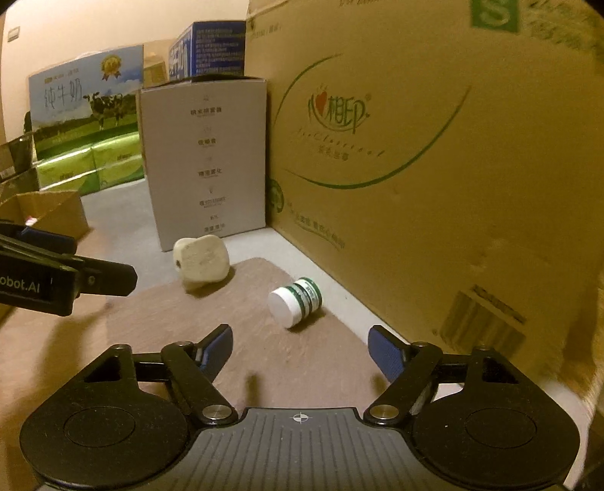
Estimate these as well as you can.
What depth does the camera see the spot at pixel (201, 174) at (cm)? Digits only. 27.8
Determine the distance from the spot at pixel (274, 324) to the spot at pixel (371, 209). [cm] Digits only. 11.6
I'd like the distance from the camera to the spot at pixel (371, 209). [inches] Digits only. 8.0
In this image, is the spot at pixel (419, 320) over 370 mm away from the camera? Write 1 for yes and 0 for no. 0
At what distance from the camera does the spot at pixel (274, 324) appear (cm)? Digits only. 22.0
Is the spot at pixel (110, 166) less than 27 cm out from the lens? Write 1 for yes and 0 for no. 0
